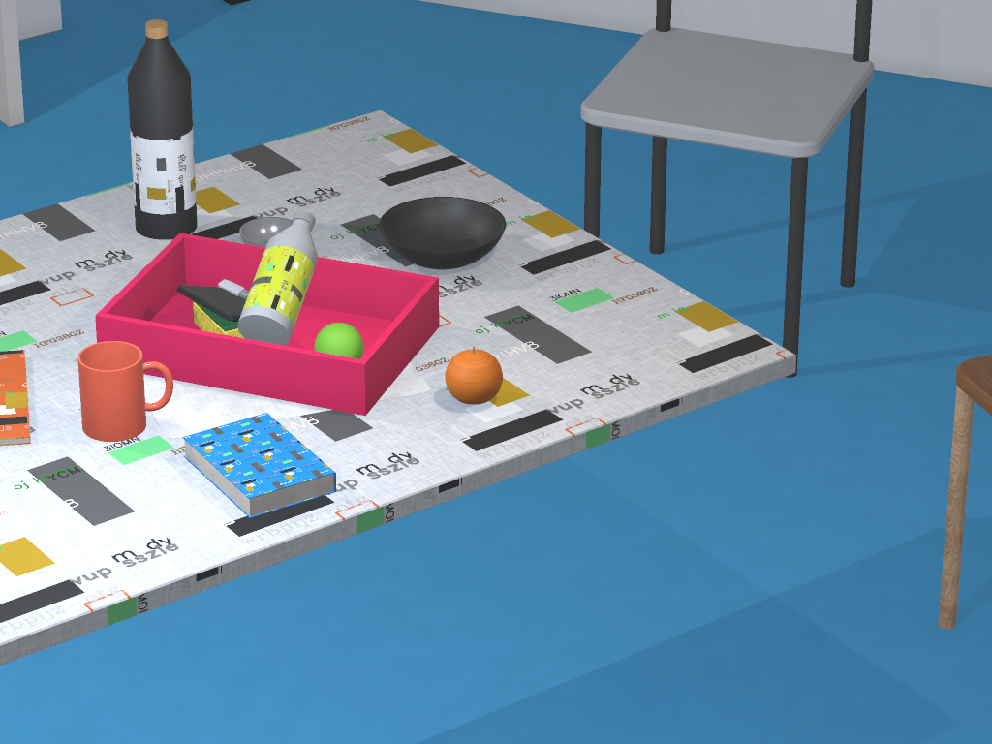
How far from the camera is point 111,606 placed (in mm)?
3871

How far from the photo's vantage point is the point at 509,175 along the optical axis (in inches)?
263.50

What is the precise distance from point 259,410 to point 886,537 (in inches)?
60.87

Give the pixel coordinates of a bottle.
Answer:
[280,283]

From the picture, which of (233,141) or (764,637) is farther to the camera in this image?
(233,141)

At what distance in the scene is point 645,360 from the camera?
4393 millimetres

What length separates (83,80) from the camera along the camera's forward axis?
7.10m

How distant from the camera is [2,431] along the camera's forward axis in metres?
4.20

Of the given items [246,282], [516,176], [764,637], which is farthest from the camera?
[516,176]

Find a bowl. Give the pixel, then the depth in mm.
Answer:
(442, 231), 4705 mm

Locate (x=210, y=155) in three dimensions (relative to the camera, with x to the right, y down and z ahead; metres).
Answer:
(-0.581, -0.441, 6.774)

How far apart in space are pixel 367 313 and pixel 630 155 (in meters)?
2.36

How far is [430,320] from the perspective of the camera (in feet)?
14.56

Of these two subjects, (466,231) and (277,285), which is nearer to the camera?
(277,285)

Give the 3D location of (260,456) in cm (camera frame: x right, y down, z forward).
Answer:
(-29.2, 10.5, 411.2)

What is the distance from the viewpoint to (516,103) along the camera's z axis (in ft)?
22.99

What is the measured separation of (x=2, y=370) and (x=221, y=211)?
556 mm

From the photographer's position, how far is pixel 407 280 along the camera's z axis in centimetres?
444.7

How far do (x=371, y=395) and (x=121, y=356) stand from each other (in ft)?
1.06
